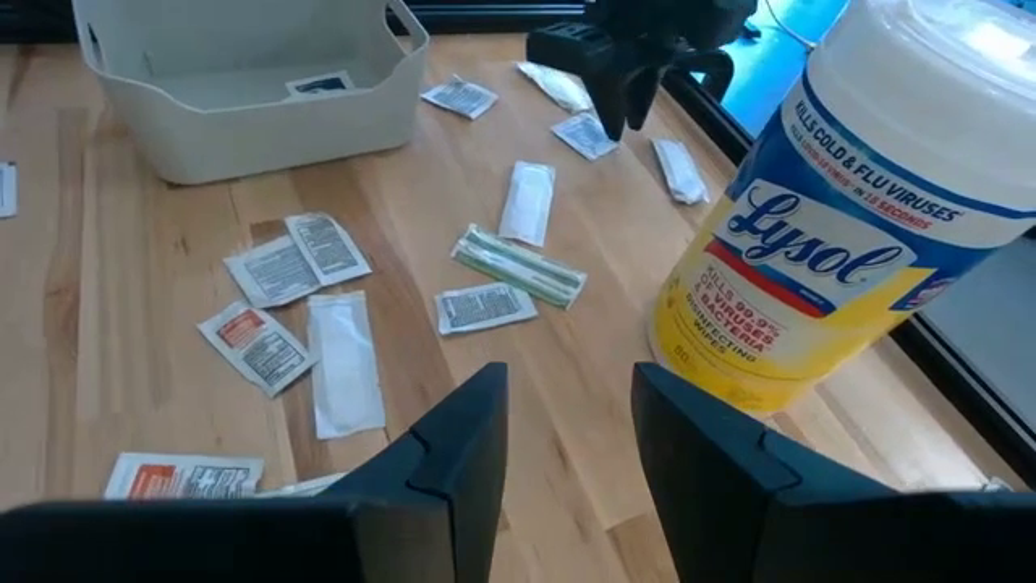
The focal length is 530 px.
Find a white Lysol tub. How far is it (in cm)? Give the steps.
Pixel: (811, 211)
Opposite edges: (760, 134), (970, 268)
Apparent size = √((970 − 760)² + (268 − 134)²) = 249 px
Actual size ≈ 9.6 cm
Distance from the camera = focal length × actual size / apparent size = 530 × 9.6 / 249 = 20.4 cm
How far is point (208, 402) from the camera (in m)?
0.26
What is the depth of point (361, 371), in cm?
28.7
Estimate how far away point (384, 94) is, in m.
0.35
